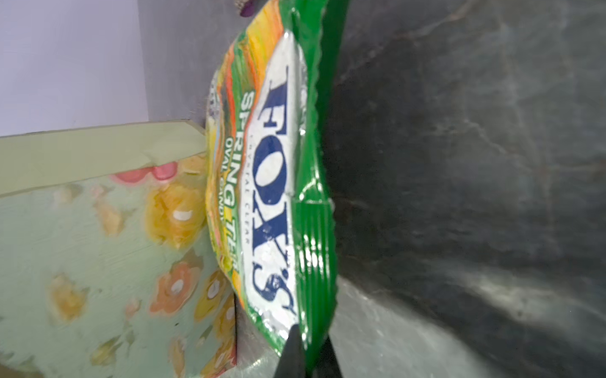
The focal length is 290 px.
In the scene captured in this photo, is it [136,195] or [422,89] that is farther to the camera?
[136,195]

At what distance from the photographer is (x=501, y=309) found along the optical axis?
0.079m

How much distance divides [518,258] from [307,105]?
6.6 cm

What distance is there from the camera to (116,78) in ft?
1.852

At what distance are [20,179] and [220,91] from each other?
12.4cm

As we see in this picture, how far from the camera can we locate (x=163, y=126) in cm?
25.3

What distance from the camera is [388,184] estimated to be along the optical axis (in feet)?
0.341

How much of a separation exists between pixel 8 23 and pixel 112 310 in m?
0.589

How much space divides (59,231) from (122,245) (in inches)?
1.19

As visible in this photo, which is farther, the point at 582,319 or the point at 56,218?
the point at 56,218

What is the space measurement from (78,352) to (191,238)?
0.256ft

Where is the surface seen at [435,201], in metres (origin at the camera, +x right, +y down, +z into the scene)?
(0.042, 0.003, 0.090)

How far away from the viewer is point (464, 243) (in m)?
0.084

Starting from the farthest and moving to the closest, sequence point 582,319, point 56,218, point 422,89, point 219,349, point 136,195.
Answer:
point 219,349 → point 136,195 → point 56,218 → point 422,89 → point 582,319

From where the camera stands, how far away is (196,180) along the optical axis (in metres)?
0.195

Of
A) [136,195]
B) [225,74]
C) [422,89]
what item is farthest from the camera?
[136,195]

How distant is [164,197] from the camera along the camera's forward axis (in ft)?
0.605

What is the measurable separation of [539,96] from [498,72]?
1.1cm

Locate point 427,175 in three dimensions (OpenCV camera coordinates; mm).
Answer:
(40, -4, 91)

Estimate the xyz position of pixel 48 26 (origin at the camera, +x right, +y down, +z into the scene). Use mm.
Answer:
(-450, -271, 500)

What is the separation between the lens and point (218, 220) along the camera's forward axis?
13.4 centimetres

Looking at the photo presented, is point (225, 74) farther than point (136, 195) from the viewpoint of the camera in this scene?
No

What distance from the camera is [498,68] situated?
71mm
